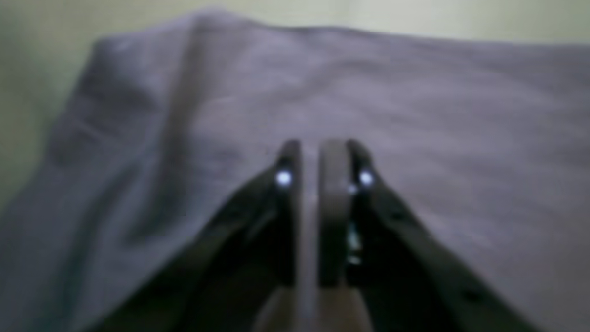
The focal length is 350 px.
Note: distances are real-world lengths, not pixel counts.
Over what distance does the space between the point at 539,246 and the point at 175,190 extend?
5.75 inches

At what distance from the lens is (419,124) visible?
0.475ft

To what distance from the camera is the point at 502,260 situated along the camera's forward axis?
12.8 cm

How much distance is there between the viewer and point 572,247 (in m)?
0.126

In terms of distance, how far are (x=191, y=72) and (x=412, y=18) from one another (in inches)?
4.12

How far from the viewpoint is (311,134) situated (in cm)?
15.0

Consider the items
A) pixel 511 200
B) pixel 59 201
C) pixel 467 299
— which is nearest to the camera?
pixel 467 299

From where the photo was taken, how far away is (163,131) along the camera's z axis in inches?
6.12

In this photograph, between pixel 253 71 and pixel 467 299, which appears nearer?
pixel 467 299

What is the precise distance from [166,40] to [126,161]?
63mm

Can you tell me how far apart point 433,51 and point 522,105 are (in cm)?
4.4

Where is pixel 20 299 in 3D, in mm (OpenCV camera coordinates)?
(-116, 56, 149)

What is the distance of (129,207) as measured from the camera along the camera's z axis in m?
0.145

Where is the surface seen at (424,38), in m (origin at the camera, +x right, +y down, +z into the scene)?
(0.058, -0.057, 0.155)

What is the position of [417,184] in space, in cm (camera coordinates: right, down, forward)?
(5.0, 0.8, 13.9)

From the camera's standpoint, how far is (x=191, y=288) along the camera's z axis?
2.40 inches

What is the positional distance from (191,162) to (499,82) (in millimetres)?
135

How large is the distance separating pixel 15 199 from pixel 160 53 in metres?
0.094

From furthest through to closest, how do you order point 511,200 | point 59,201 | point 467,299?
point 59,201
point 511,200
point 467,299

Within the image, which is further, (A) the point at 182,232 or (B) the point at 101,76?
(B) the point at 101,76

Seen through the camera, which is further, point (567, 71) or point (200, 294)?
point (567, 71)

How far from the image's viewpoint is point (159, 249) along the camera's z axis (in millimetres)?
137

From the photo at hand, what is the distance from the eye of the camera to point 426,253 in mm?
69
